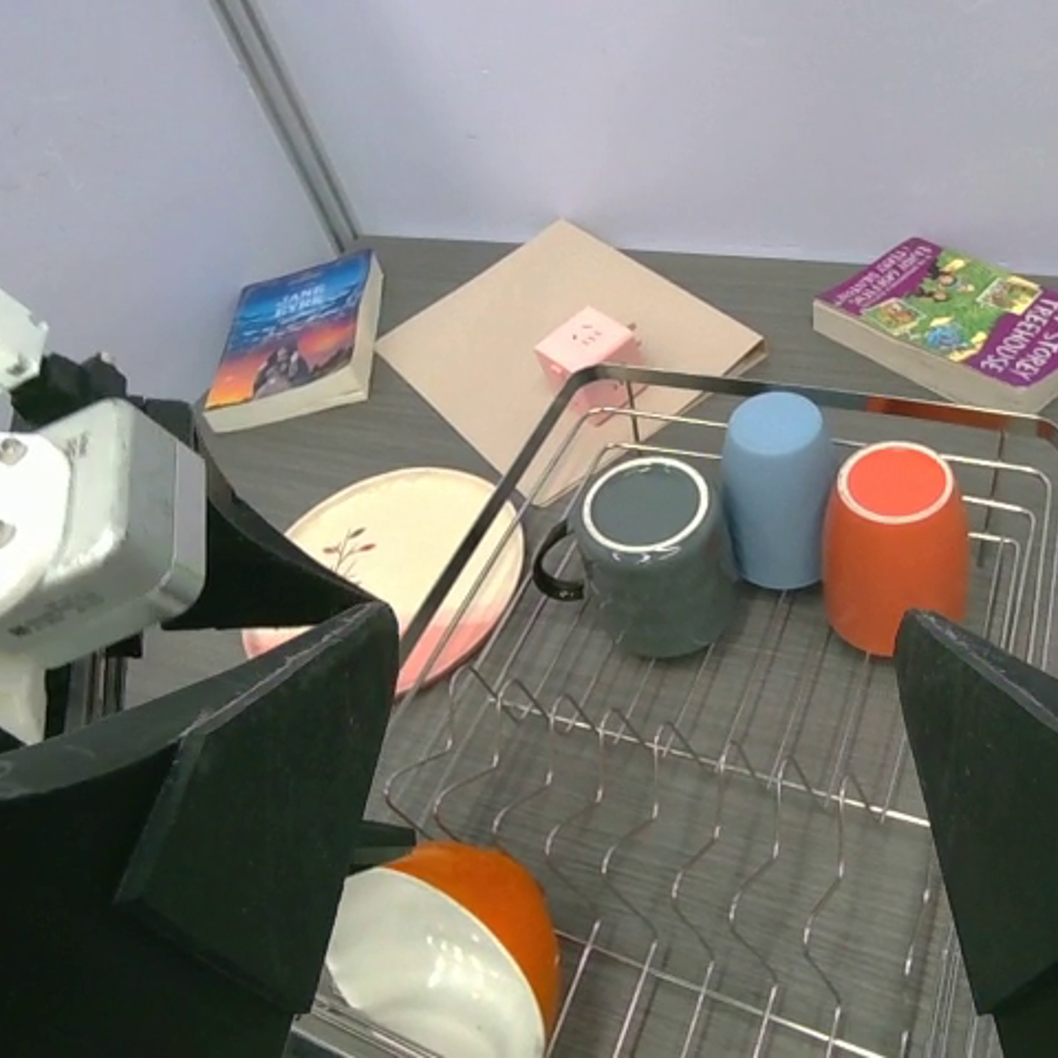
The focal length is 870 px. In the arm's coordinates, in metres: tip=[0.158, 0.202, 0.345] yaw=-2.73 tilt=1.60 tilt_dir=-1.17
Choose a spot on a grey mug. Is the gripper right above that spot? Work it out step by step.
Grey mug: at (646, 523)
Spot straight below the gripper: (789, 1041)
Offset right in the image ≈ -0.045 m
Offset up in the image ≈ 0.226 m
Image right, in the arm's axes = (cos(yaw), sin(yaw)) = (cos(-2.73), sin(-2.73)) = (-0.916, -0.400)
Image up, in the arm's axes = (-sin(yaw), cos(yaw)) = (0.400, -0.916)
Move = offset right × image right + offset up × image up = -0.045 × (-0.916, -0.400) + 0.226 × (0.400, -0.916) = (0.132, -0.189) m
Goal = tip + move = (0.158, 0.202) + (0.132, -0.189) = (0.290, 0.013) m
Distance to move = √(0.132² + (-0.189)²) = 0.231 m
Lined up (within 0.02 m)? 0.231 ≥ 0.02, so no
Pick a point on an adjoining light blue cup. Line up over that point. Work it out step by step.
Adjoining light blue cup: at (779, 452)
Spot straight below the gripper: (789, 1041)
Offset right in the image ≈ 0.029 m
Offset up in the image ≈ 0.251 m
Image right, in the arm's axes = (cos(yaw), sin(yaw)) = (cos(-2.73), sin(-2.73)) = (-0.916, -0.400)
Image up, in the arm's axes = (-sin(yaw), cos(yaw)) = (0.400, -0.916)
Move = offset right × image right + offset up × image up = 0.029 × (-0.916, -0.400) + 0.251 × (0.400, -0.916) = (0.074, -0.242) m
Goal = tip + move = (0.158, 0.202) + (0.074, -0.242) = (0.232, -0.040) m
Distance to move = √(0.074² + (-0.242)²) = 0.253 m
Lined up to begin with (within 0.02 m)? 0.253 ≥ 0.02, so no
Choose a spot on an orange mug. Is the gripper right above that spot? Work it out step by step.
Orange mug: at (898, 519)
Spot straight below the gripper: (789, 1041)
Offset right in the image ≈ 0.082 m
Offset up in the image ≈ 0.198 m
Image right, in the arm's axes = (cos(yaw), sin(yaw)) = (cos(-2.73), sin(-2.73)) = (-0.916, -0.400)
Image up, in the arm's axes = (-sin(yaw), cos(yaw)) = (0.400, -0.916)
Move = offset right × image right + offset up × image up = 0.082 × (-0.916, -0.400) + 0.198 × (0.400, -0.916) = (0.004, -0.214) m
Goal = tip + move = (0.158, 0.202) + (0.004, -0.214) = (0.162, -0.012) m
Distance to move = √(0.004² + (-0.214)²) = 0.214 m
Lined up (within 0.02 m)? 0.214 ≥ 0.02, so no
